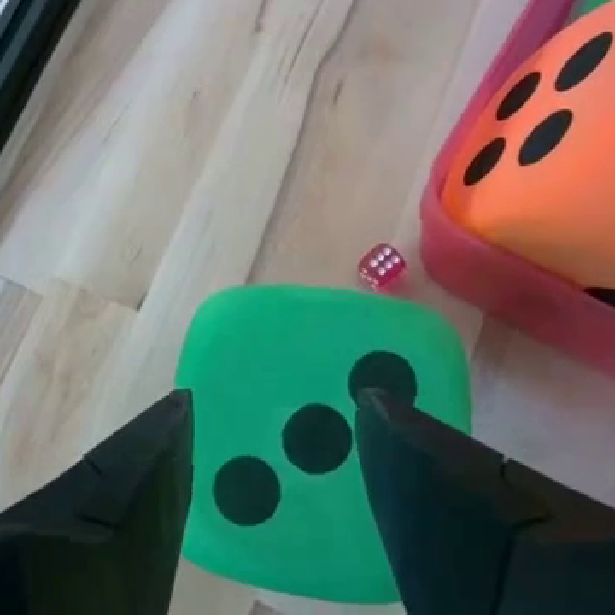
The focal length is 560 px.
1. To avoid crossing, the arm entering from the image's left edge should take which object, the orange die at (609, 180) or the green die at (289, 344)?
The green die.
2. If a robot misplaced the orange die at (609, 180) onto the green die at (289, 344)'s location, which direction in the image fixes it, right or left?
Right.
